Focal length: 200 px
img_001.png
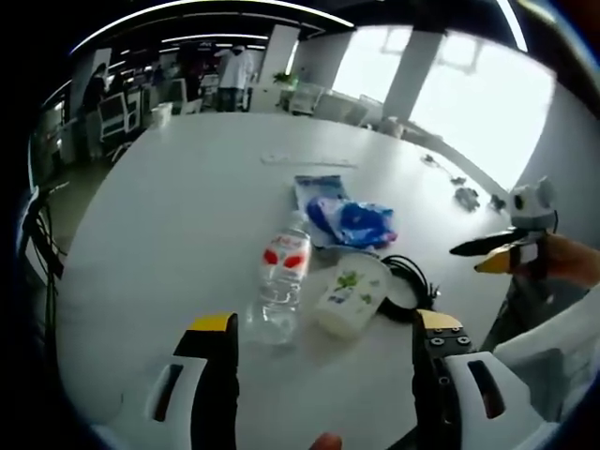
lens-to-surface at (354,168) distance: 22.7 inches.
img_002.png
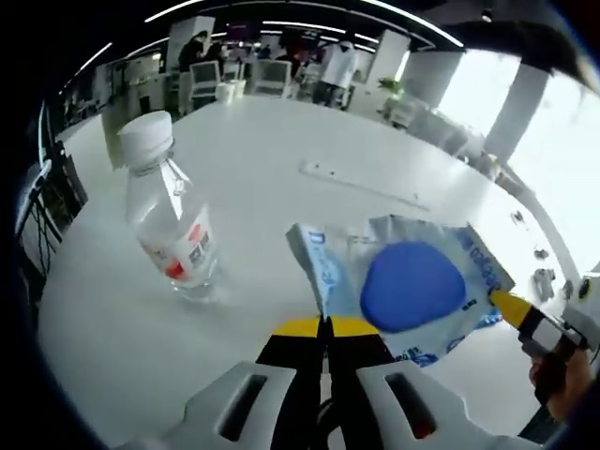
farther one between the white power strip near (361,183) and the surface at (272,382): The white power strip near (361,183).
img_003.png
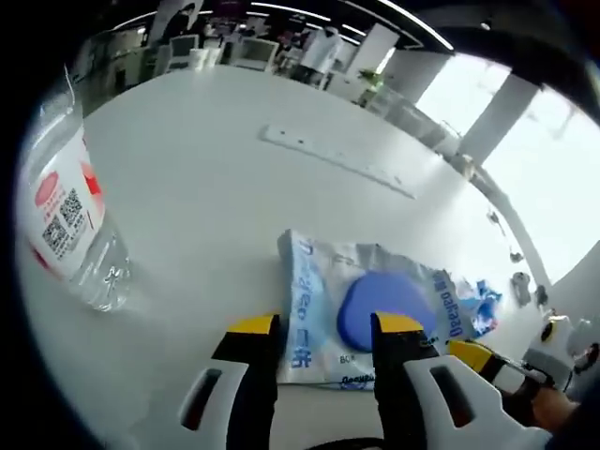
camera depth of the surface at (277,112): 13.6 inches.
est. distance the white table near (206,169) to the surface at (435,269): 11.7 inches.
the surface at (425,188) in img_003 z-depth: 16.4 inches.
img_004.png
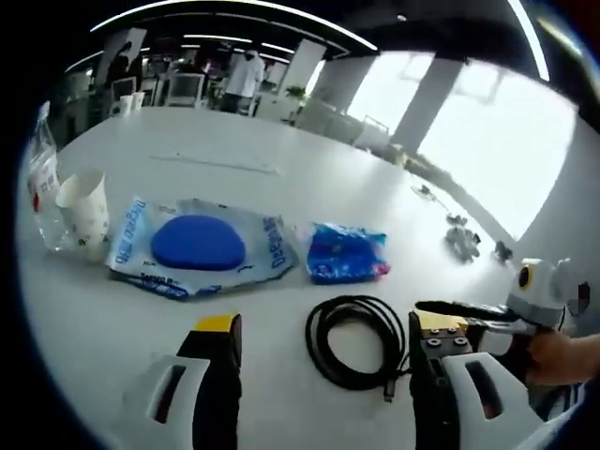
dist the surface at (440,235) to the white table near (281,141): 23.9 inches.
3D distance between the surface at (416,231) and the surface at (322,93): 213.1 inches.
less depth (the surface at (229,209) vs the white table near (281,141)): The surface at (229,209).
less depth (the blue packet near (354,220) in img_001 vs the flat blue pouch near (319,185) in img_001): The blue packet.
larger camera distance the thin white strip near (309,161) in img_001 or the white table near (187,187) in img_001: The thin white strip.
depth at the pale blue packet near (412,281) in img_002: 5.5 inches.
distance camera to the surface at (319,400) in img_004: 4.9 inches.
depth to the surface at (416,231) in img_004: 19.0 inches.
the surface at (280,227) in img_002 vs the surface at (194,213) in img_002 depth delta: 6.3 inches.
